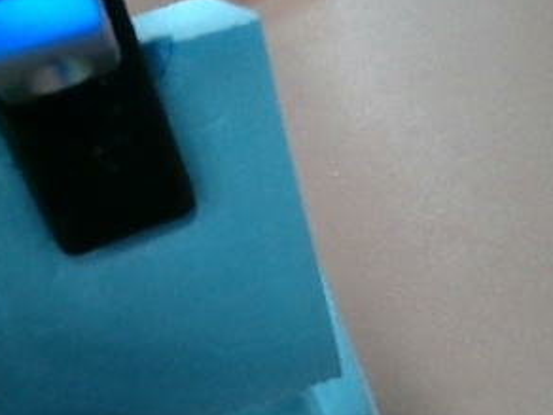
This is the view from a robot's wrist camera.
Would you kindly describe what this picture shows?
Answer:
A slightly blurry close-up shows a dark, flat object with rounded corners on blue paper-like material, with a shiny blue and grey item at the upper left and a plain brownish surface to the right.
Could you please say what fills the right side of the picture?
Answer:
A plain, brownish-pink surface
For the point at (156, 67) and the point at (517, 143), whose distance to the camera is larger? Format: JSON
Answer:
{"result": "point at (517, 143)"}
How far away from the viewer does the point at (205, 127) sit? Measure in centimeters. Format: JSON
Answer:
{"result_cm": 11.7}
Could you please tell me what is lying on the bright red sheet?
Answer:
The sheet is actually blue rather than red, and a black, rounded-corner object is on it.
Which has more distance from the camera: the point at (493, 16) or the point located at (141, 332)? Format: JSON
Answer:
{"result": "point at (493, 16)"}
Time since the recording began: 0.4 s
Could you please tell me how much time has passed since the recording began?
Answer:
0.4 s
